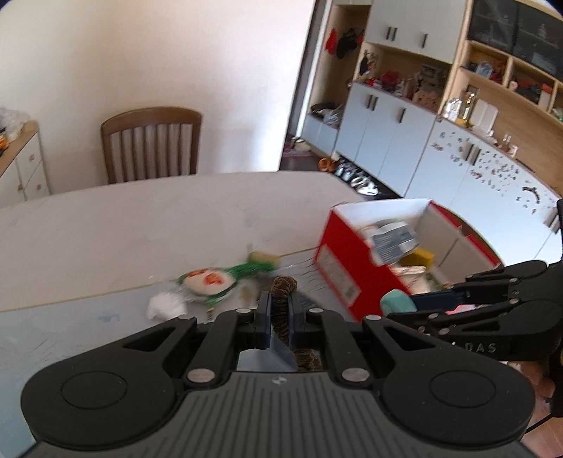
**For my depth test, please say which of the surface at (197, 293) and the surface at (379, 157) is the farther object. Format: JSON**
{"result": "surface at (379, 157)"}

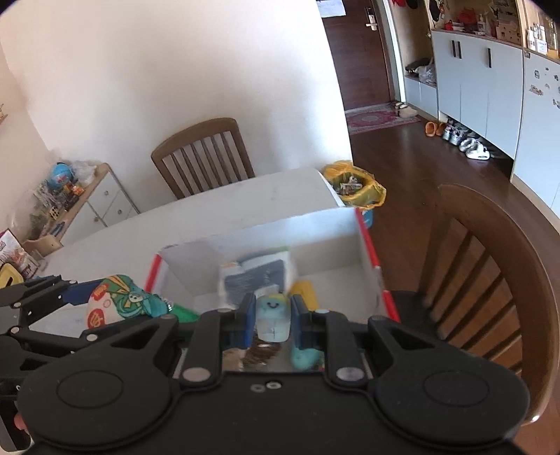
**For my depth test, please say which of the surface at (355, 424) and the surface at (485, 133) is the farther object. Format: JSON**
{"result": "surface at (485, 133)"}

